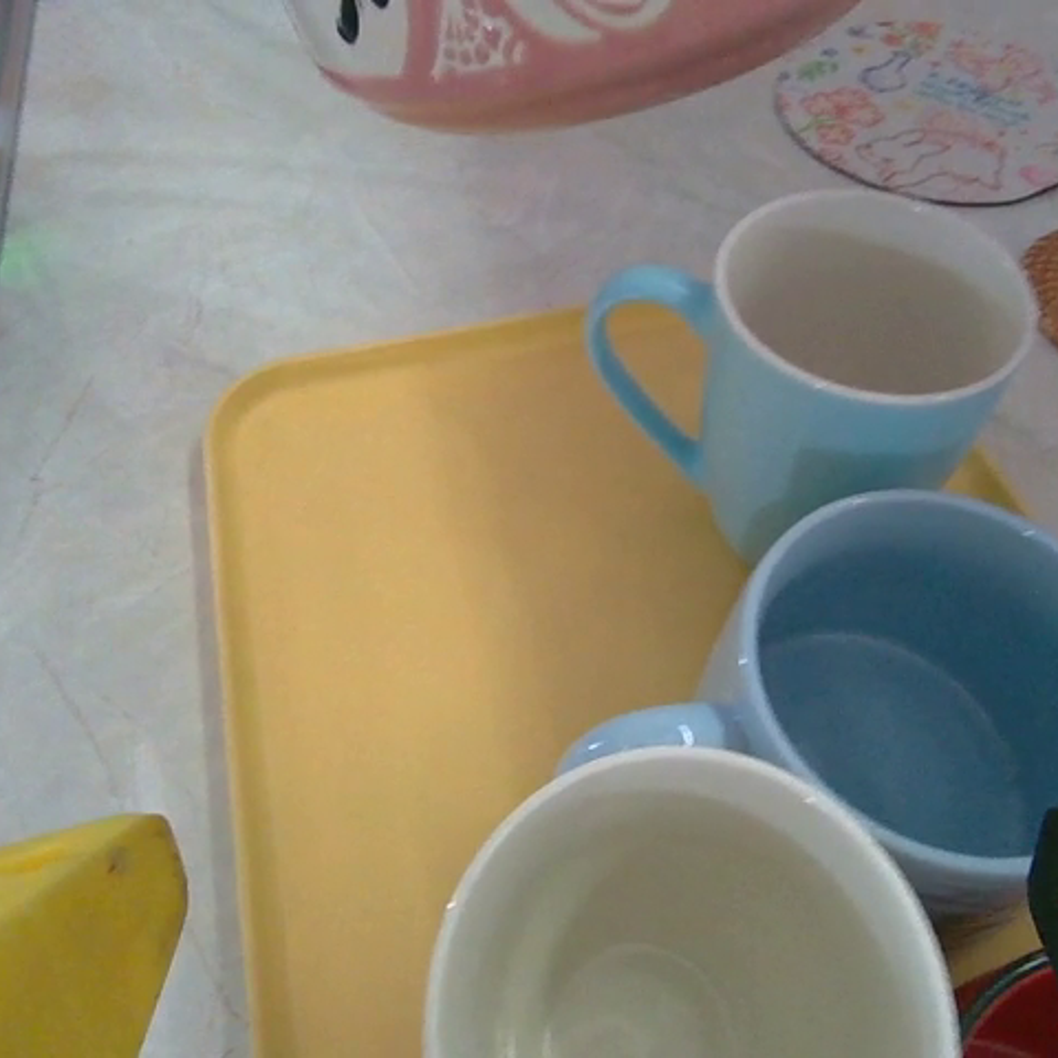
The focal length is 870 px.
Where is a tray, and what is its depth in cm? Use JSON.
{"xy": [408, 640], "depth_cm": 27.8}
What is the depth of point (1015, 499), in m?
0.301
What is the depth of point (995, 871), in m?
0.160
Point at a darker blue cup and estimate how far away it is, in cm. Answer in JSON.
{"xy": [959, 684], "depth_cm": 26.2}
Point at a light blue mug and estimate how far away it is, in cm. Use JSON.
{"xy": [849, 353], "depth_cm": 28.2}
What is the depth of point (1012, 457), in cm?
33.3
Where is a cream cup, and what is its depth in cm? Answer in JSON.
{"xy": [673, 926], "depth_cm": 20.7}
